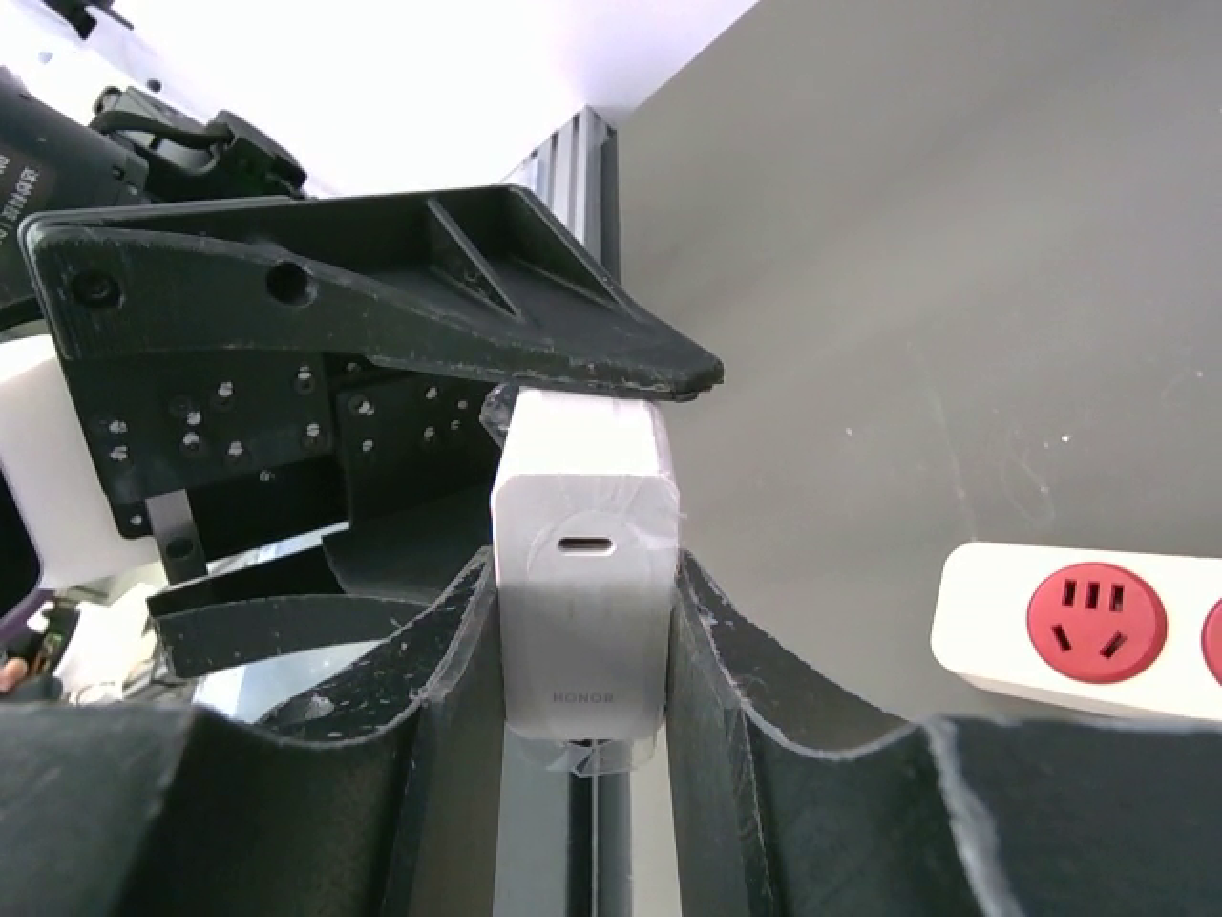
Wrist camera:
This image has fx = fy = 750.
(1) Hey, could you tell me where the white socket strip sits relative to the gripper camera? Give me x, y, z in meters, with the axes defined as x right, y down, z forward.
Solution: (0.139, 0.051, 0.225)
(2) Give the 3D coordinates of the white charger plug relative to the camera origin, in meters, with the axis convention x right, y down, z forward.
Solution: (-0.004, 0.017, 0.119)
